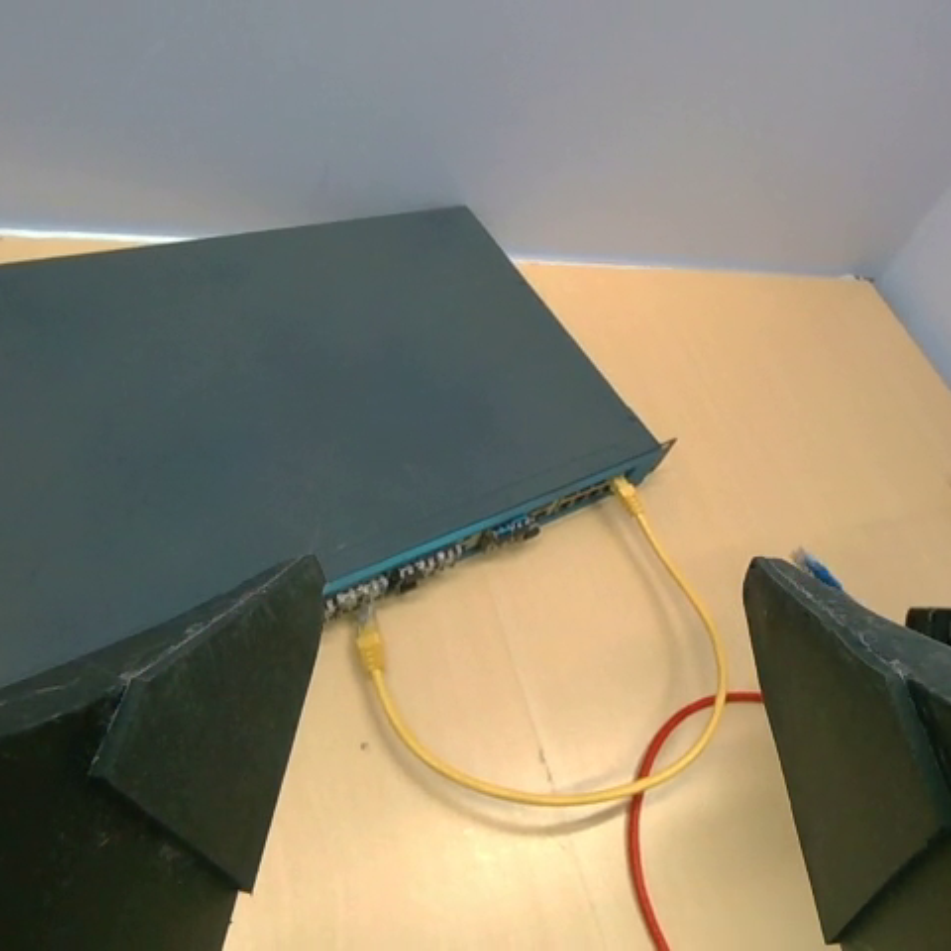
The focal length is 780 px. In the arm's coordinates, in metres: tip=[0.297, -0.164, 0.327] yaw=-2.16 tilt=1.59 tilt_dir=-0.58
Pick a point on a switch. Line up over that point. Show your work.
Switch: pixel (222, 417)
Where the gripper would land: (343, 911)
Offset right in the picture ~ -0.123 m
Offset up in the picture ~ 0.249 m
Picture right, in the arm's axes = (cos(yaw), sin(yaw)) = (cos(-2.16), sin(-2.16)) = (-0.556, -0.831)
Picture up, in the arm's axes = (-sin(yaw), cos(yaw)) = (0.831, -0.556)
Move = offset right * picture right + offset up * picture up = -0.123 * (-0.556, -0.831) + 0.249 * (0.831, -0.556) = (0.275, -0.036) m
New position = tip + move = (0.297, -0.164) + (0.275, -0.036) = (0.572, -0.200) m
Length of the move = sqrt(0.275**2 + (-0.036)**2) = 0.277 m
Lined up before moving (within 0.02 m)? 0.277 >= 0.02, so no
